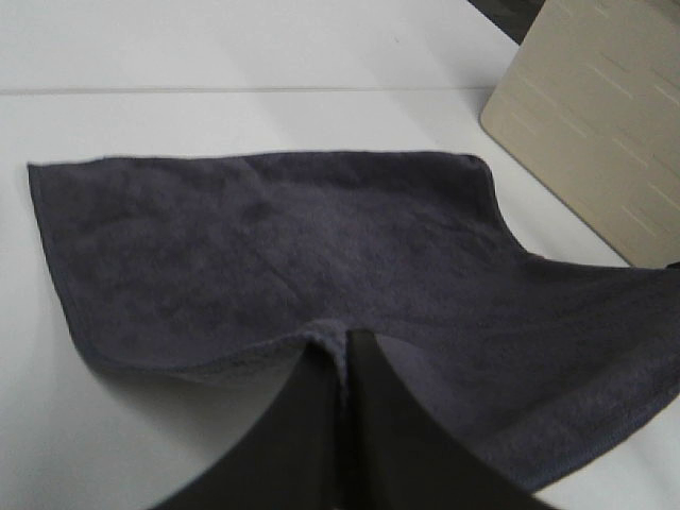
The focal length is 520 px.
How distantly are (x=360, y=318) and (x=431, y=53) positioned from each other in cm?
45.5

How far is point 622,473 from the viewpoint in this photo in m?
0.322

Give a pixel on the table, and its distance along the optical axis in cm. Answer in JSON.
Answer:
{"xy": [213, 53], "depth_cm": 47.8}

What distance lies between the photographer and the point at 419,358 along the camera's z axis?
31.5 centimetres

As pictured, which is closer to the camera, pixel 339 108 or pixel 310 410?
pixel 310 410

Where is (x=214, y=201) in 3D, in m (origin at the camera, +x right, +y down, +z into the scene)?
(-0.082, -0.020, 0.349)

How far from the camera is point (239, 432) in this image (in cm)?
25.1

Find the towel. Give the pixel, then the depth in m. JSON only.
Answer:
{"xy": [276, 244], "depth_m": 0.342}

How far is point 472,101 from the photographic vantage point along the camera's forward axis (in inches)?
24.22

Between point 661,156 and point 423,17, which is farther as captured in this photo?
point 423,17

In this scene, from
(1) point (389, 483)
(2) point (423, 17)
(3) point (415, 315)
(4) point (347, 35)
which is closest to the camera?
(1) point (389, 483)

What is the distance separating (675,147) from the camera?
43.5 cm

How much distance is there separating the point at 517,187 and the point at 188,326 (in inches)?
14.21

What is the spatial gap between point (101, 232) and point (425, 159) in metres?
0.254

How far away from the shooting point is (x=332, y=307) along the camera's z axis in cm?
32.2

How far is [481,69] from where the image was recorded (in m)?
0.694

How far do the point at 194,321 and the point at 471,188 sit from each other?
0.834 feet

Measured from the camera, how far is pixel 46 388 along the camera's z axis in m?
0.233

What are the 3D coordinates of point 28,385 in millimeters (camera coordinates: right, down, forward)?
(-135, 67, 231)
